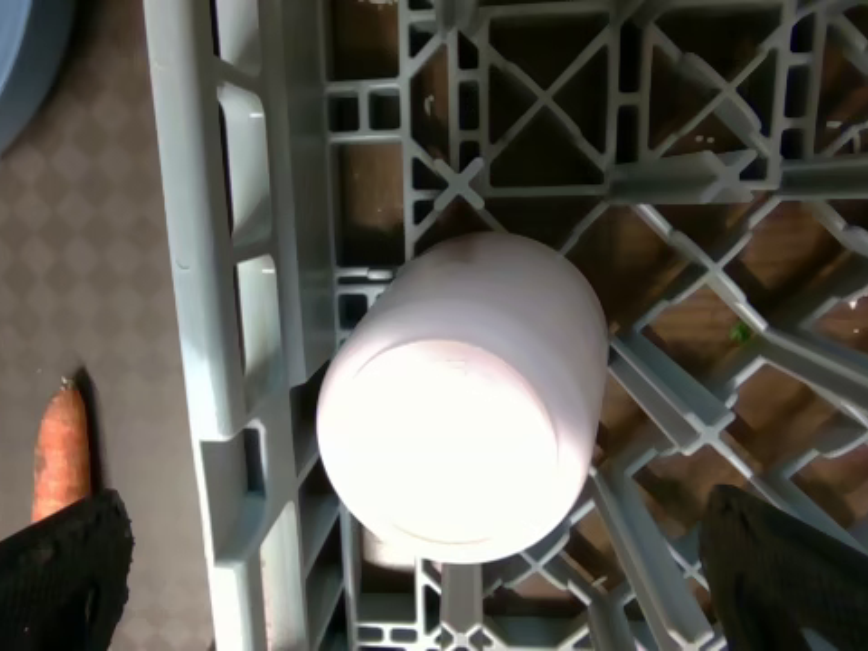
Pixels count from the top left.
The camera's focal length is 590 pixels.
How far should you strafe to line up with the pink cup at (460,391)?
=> Right by 11 mm.
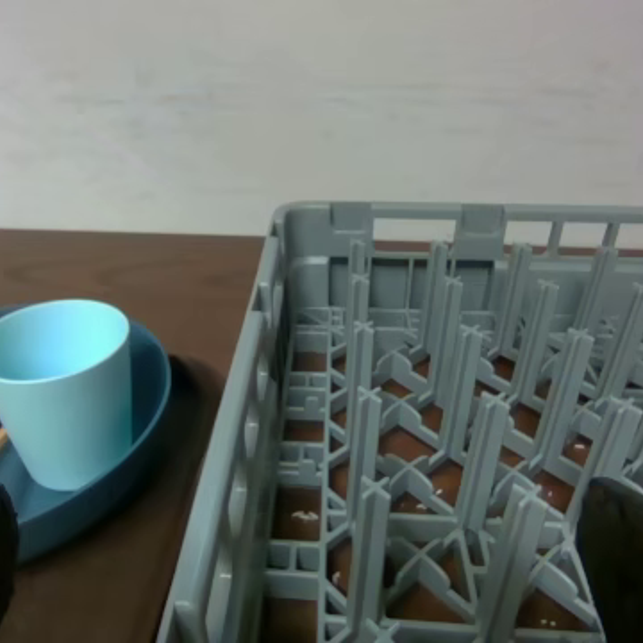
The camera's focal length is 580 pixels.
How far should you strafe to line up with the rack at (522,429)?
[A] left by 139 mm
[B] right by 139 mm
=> B
